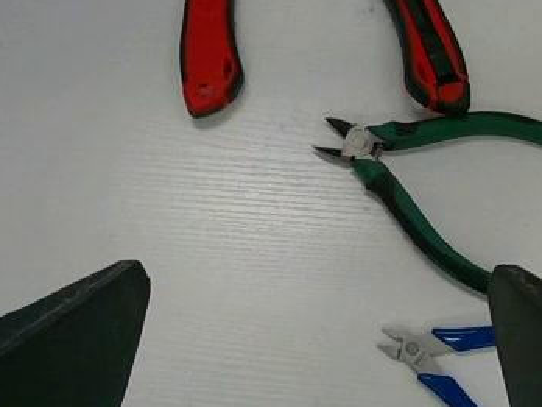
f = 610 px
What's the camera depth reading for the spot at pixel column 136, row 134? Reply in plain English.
Roughly 408 millimetres.
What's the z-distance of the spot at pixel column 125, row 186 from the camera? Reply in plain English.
That's 399 millimetres.
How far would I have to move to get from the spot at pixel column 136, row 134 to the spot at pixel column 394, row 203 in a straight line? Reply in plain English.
Looks like 173 millimetres.
